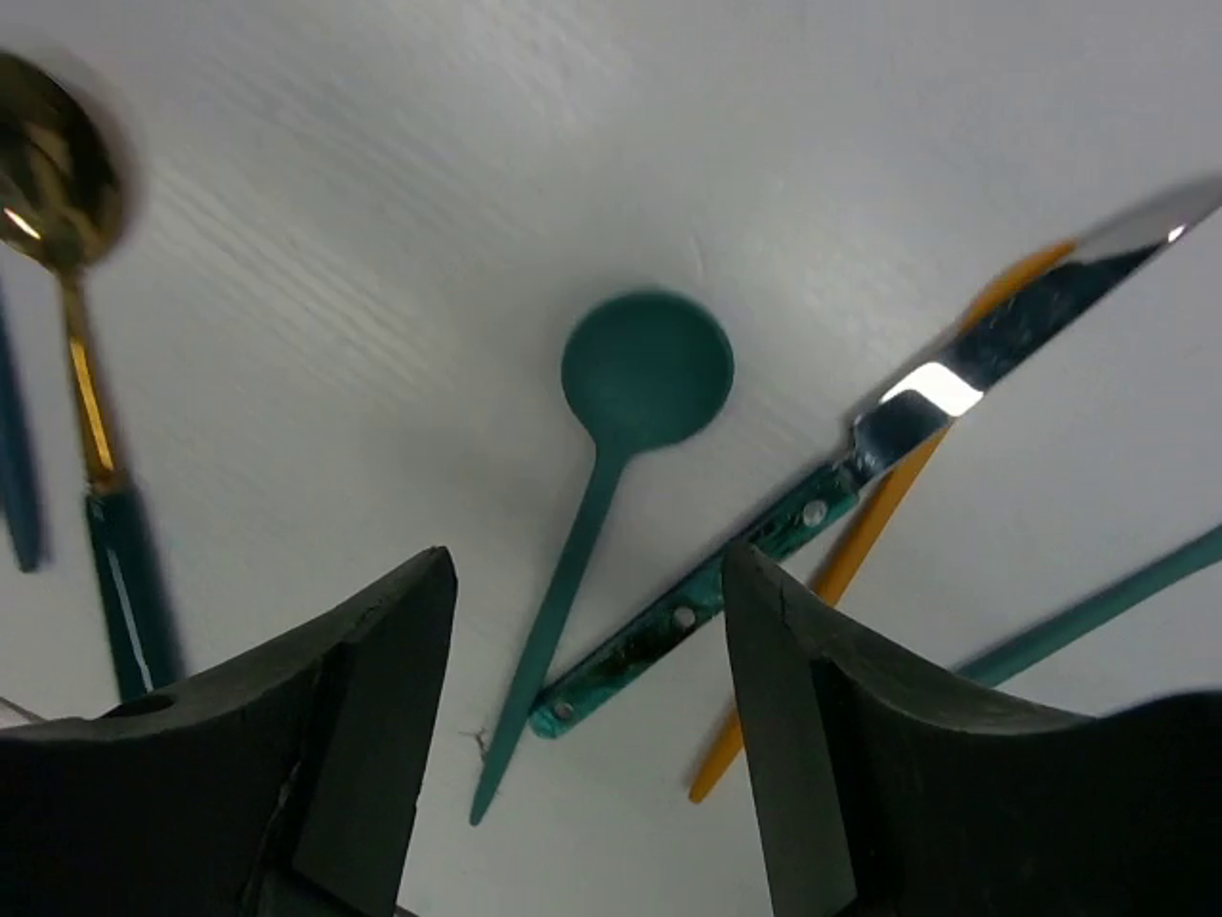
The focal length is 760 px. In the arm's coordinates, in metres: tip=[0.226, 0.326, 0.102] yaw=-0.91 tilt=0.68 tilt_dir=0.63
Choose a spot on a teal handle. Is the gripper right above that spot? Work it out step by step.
Teal handle: at (142, 654)
Where the gripper would land: (592, 490)
Error right in the image ≈ -0.132 m
Error up in the image ≈ -0.046 m
Image right, in the arm's axes = (cos(yaw), sin(yaw)) = (cos(-0.91), sin(-0.91)) = (0.614, -0.790)
Image up, in the arm's axes = (-sin(yaw), cos(yaw)) = (0.790, 0.614)
Move = error right × image right + error up × image up = -0.132 × (0.614, -0.790) + (-0.046) × (0.790, 0.614) = (-0.117, 0.076) m
Goal = tip + move = (0.226, 0.326) + (-0.117, 0.076) = (0.109, 0.402) m
Length of the move = √((-0.117)² + 0.076²) = 0.140 m
Lined up (within 0.02 m)? 0.140 ≥ 0.02, so no
